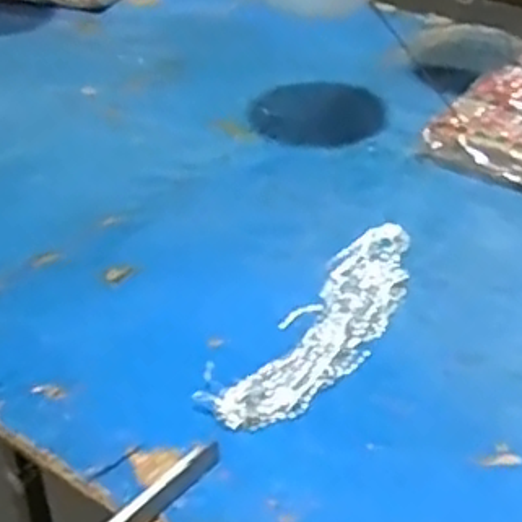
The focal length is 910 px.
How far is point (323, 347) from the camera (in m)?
0.992
